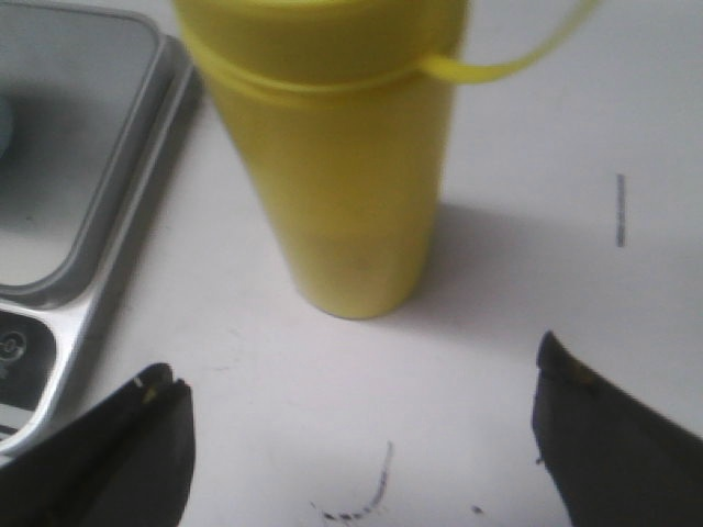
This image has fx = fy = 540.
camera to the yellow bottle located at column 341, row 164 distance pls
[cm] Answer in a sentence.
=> As far as I can tell, the yellow bottle located at column 341, row 164 is 11.9 cm from the camera.
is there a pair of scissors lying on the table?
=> no, there aren't any scissors in view.
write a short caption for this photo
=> a yellow tapered container stands on a pale surface between two dark gripper fingertips, with a metal-topped device off to the left.
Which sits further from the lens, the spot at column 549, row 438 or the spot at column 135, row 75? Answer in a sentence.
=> Seen from the camera, of the spot at column 135, row 75 and the spot at column 549, row 438 the further one is the spot at column 135, row 75.
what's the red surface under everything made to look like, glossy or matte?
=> the surface isn't red, it's a pale whitish grey and looks fairly matte.
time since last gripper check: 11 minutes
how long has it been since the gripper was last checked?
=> 11 minutes
